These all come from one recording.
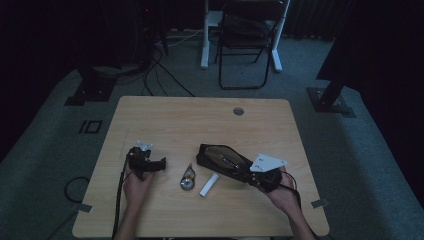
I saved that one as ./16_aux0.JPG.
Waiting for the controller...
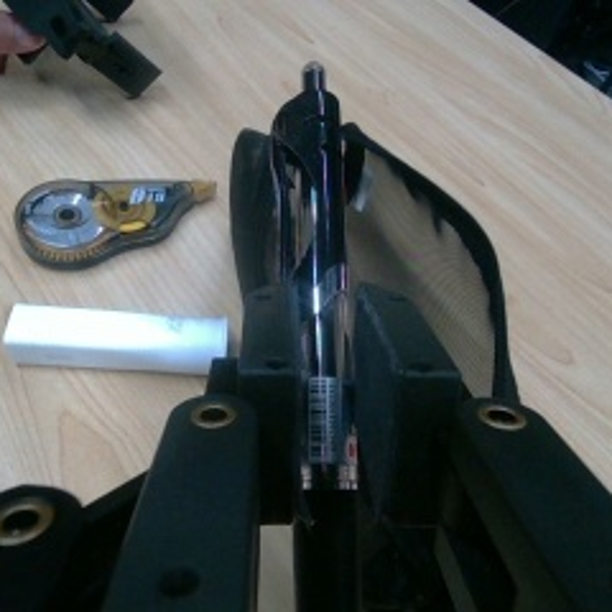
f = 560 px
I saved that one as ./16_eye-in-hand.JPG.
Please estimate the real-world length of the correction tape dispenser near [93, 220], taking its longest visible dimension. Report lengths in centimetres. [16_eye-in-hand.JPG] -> 7.4
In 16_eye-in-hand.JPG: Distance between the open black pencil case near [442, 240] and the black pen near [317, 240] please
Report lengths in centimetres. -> 12.6
